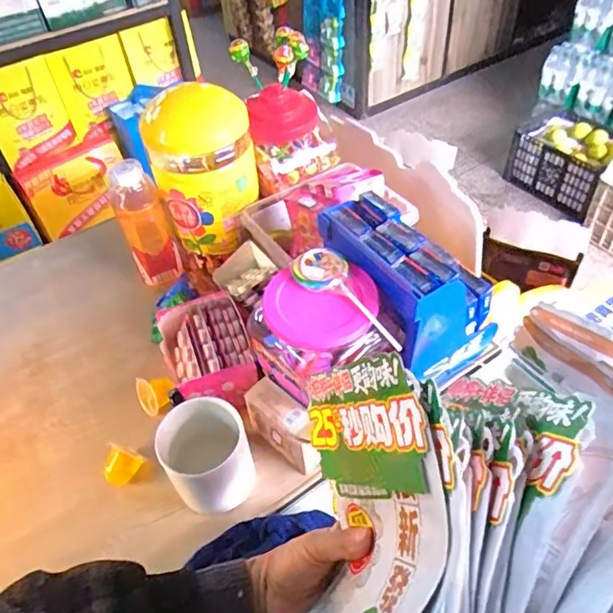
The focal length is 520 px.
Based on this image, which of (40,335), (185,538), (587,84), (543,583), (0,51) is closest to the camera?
(543,583)

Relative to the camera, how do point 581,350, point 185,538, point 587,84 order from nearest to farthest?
point 185,538 < point 581,350 < point 587,84

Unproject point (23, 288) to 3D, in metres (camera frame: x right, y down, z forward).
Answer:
(-0.439, -0.028, 0.809)

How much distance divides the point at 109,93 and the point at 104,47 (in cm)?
16.7

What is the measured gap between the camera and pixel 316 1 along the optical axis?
2589 mm

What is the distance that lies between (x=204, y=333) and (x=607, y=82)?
232.9 centimetres

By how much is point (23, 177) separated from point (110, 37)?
0.575 meters

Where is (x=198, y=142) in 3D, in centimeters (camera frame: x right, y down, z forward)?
(-13.2, -20.2, 64.2)

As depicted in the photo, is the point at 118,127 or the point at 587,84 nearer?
the point at 118,127

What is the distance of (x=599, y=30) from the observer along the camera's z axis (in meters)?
2.214

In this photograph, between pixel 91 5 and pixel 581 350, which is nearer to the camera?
pixel 581 350

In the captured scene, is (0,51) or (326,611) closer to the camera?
(326,611)

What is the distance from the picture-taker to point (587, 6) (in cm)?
219.8

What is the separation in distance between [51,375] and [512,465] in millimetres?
608

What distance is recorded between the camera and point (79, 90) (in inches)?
74.02

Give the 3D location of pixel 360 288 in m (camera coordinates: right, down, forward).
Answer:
(0.055, -0.018, 0.534)

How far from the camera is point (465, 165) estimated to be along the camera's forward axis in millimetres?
2477

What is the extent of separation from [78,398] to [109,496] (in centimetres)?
15.4

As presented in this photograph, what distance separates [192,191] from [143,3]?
1473 millimetres

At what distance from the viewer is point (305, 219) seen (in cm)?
67.6

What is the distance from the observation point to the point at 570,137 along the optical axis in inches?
87.97

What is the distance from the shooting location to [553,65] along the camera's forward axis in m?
2.358

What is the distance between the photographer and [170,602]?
1.277 ft
